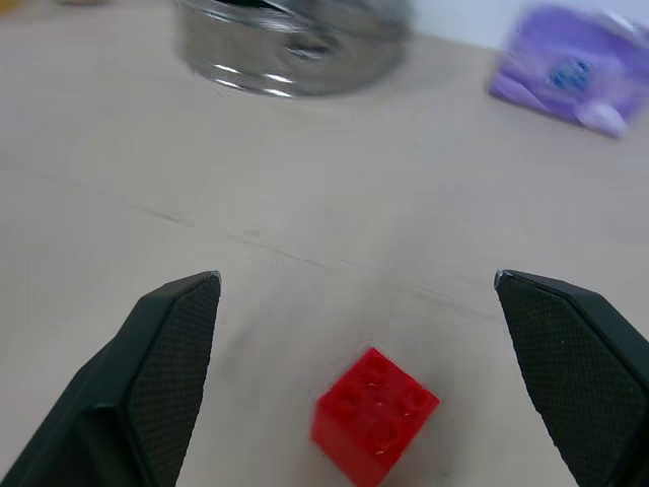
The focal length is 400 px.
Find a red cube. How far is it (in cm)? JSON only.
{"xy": [376, 414], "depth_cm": 12.5}
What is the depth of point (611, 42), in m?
0.34
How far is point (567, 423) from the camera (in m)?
0.07
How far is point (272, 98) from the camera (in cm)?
34.5
